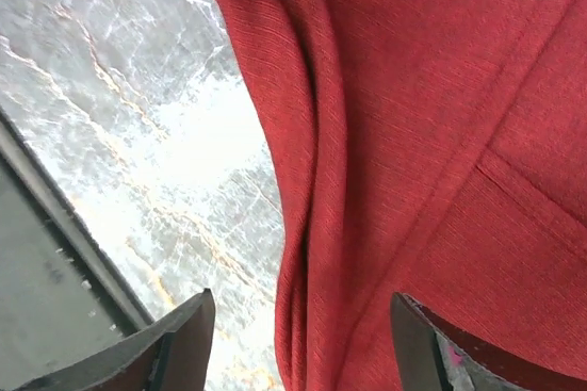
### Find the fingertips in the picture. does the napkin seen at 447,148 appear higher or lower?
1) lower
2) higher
2

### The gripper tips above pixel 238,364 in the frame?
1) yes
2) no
1

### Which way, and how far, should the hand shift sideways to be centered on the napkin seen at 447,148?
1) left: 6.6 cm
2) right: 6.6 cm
2

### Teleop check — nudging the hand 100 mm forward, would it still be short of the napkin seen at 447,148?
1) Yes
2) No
2

